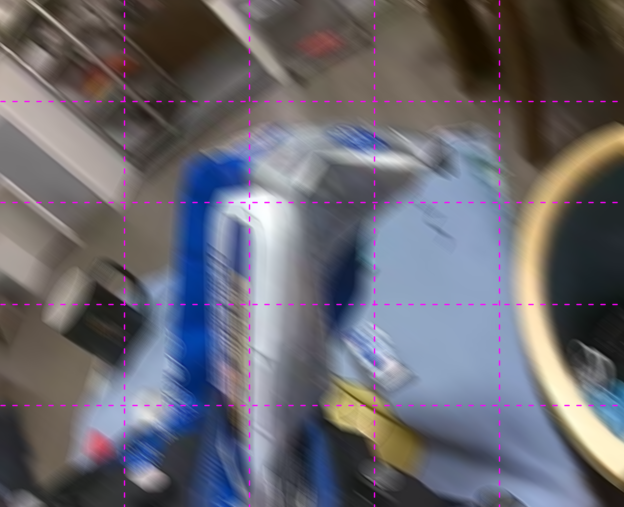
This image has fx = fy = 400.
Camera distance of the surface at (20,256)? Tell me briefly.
Depth: 2344 millimetres.
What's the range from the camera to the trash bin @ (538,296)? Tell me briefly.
The camera is 200 millimetres from the trash bin @ (538,296).
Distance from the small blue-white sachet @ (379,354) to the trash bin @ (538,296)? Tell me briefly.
Approximately 115 millimetres.
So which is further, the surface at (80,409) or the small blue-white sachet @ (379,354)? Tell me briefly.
The surface at (80,409) is the more distant one.
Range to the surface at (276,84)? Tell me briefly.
Roughly 1606 millimetres from the viewpoint.
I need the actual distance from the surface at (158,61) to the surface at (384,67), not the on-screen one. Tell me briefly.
Estimated: 2683 millimetres.
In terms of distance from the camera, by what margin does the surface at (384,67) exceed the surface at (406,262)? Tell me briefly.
It's 829 millimetres farther away.
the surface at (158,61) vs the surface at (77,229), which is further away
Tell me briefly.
Farther: the surface at (158,61)
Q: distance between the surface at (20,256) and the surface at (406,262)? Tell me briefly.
Best guess: 2987 millimetres.
